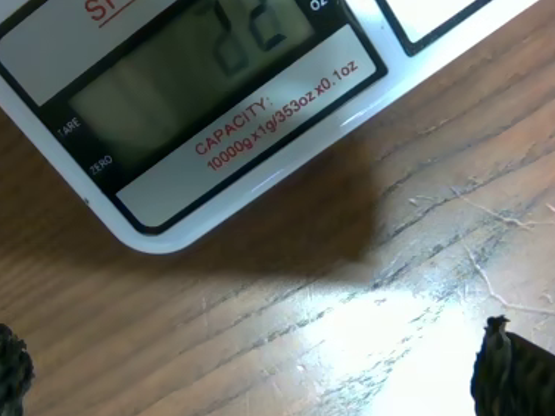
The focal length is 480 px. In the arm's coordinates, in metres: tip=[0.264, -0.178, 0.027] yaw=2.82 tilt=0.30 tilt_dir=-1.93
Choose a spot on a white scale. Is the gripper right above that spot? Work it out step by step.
White scale: pixel (184, 50)
Where the gripper would land: (249, 292)
Error right in the picture ~ -0.014 m
Error up in the picture ~ 0.062 m
Picture right, in the arm's axes = (cos(yaw), sin(yaw)) = (cos(2.82), sin(2.82)) = (-0.949, 0.316)
Picture up, in the arm's axes = (-sin(yaw), cos(yaw)) = (-0.316, -0.949)
Move = error right * picture right + error up * picture up = -0.014 * (-0.949, 0.316) + 0.062 * (-0.316, -0.949) = (-0.006, -0.063) m
New position = tip + move = (0.264, -0.178) + (-0.006, -0.063) = (0.258, -0.241) m
Distance to move = sqrt((-0.006)**2 + (-0.063)**2) = 0.063 m
Lined up (within 0.02 m)? 0.063 >= 0.02, so no
